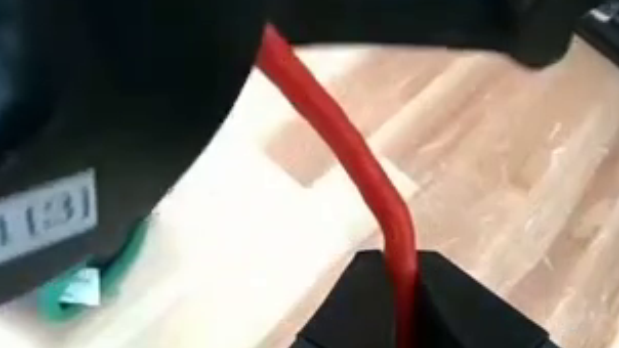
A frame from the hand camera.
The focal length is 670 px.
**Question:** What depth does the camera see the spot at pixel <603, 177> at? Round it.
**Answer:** It's roughly 41cm from the lens.

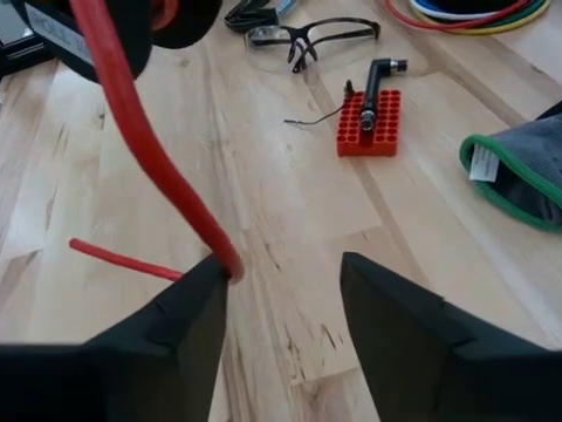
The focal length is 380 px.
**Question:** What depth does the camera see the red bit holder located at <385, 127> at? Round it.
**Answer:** It's roughly 30cm from the lens.

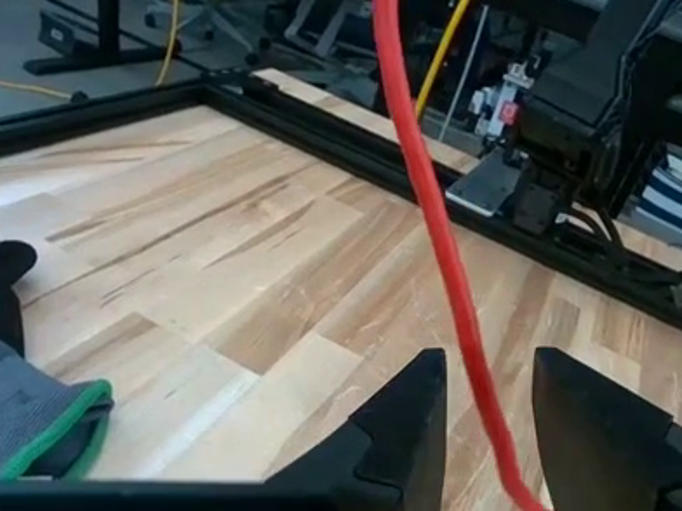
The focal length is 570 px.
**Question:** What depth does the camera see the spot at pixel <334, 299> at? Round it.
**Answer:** It's roughly 40cm from the lens.

